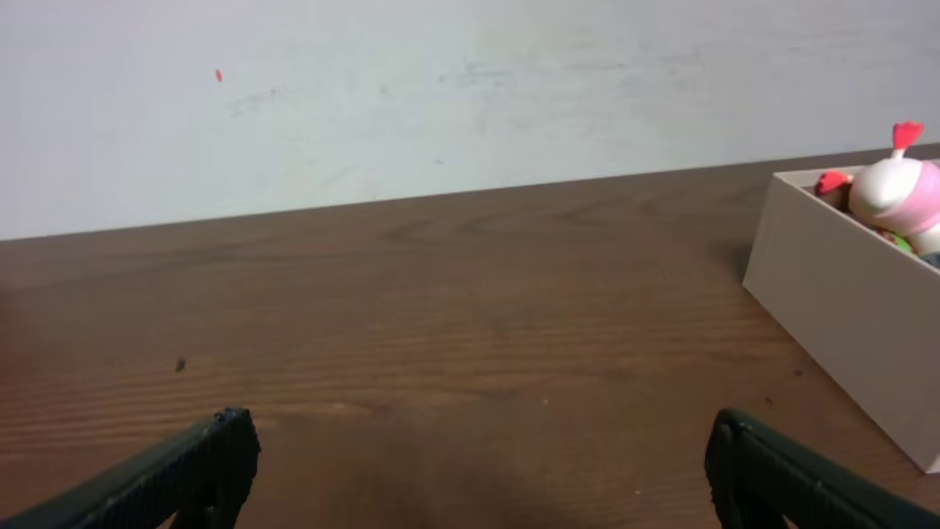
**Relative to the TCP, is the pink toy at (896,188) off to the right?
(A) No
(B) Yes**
B

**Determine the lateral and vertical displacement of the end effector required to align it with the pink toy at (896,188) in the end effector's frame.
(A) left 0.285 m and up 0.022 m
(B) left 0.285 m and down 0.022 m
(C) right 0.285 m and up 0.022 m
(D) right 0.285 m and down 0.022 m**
D

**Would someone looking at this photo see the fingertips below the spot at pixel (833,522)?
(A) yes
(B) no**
B

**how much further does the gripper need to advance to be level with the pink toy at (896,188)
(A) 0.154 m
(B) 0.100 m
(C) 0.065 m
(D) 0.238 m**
D

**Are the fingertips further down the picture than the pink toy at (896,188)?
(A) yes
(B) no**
A

